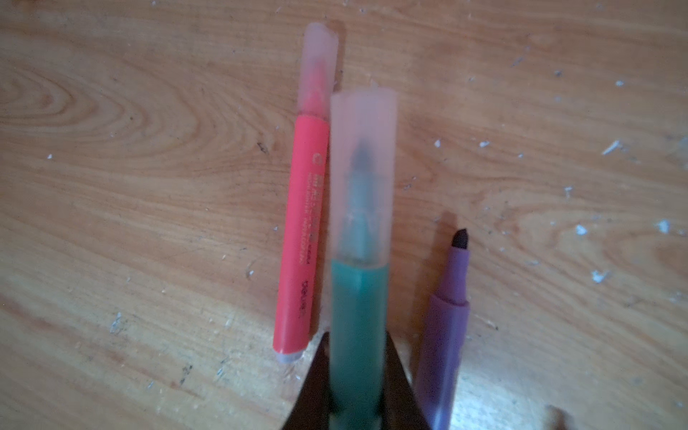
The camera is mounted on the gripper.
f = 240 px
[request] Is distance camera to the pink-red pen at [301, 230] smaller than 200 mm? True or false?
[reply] True.
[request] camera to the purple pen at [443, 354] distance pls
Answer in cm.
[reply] 9.3
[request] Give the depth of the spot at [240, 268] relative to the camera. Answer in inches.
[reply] 4.8
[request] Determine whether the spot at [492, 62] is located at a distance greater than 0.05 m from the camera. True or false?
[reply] True.
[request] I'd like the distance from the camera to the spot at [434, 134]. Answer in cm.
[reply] 10.5
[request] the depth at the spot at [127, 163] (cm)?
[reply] 13.3
